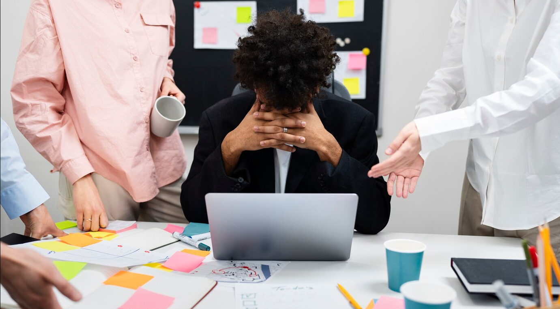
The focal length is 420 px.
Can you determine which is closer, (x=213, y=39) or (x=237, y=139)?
(x=237, y=139)

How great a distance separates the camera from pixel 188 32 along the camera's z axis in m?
2.49

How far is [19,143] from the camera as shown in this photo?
8.87 ft

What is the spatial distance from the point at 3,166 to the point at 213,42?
168 centimetres

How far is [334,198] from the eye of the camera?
0.91 m

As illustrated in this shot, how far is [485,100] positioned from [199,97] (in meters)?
1.84

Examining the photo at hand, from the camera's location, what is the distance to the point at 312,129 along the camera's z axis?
1237mm

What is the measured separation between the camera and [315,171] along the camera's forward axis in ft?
4.34

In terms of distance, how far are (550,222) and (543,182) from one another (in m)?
0.12

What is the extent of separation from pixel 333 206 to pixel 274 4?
1.80 m

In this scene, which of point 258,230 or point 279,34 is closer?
point 258,230

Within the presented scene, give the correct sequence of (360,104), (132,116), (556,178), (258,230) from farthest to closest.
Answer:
(360,104)
(132,116)
(556,178)
(258,230)

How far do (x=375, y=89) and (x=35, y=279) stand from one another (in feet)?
6.91

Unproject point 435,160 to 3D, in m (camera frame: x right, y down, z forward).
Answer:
(0.91, 0.03, 2.47)

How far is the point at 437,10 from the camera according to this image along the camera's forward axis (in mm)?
2357

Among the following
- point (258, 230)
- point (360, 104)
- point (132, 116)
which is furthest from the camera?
point (360, 104)

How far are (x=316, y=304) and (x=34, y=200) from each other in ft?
2.71

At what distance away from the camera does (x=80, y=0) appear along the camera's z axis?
1.48 m

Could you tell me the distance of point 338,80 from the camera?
2457 mm

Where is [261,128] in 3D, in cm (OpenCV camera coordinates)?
(-5, -8, 121)

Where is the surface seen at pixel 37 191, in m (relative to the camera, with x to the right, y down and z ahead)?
(-0.66, 0.10, 1.16)

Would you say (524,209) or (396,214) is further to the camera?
(396,214)

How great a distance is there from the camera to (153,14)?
1667 mm
